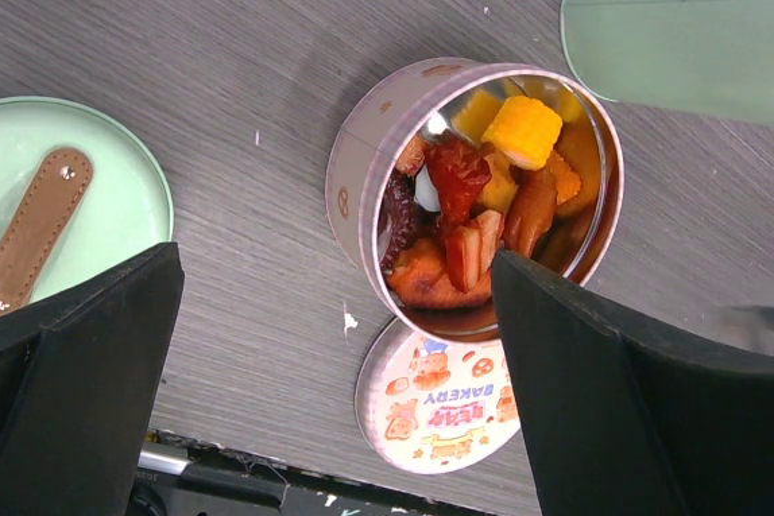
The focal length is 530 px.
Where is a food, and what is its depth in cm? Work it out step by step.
Location: (523, 132)
Edges: (497, 113), (551, 149)
Size in the image = √((551 - 497)² + (149 - 113)²) = 65 px
Real size ≈ 3.3 cm
Distance from the camera = focal length × real size / size in the image = 530 × 3.3 / 65 = 26.9 cm
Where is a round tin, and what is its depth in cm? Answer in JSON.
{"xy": [433, 402], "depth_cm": 32.8}
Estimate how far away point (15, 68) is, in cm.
21.7
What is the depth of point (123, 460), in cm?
10.9
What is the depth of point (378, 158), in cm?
22.1
